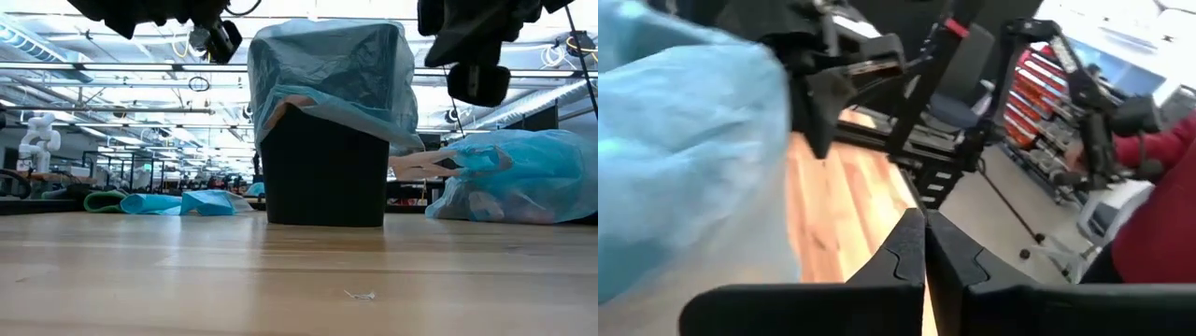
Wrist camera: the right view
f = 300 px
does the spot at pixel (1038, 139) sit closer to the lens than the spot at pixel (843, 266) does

no

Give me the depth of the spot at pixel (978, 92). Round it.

9 feet

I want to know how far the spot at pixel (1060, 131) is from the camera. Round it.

11 feet

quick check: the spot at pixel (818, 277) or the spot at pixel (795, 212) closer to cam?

the spot at pixel (818, 277)

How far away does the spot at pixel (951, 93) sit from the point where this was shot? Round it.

8 feet

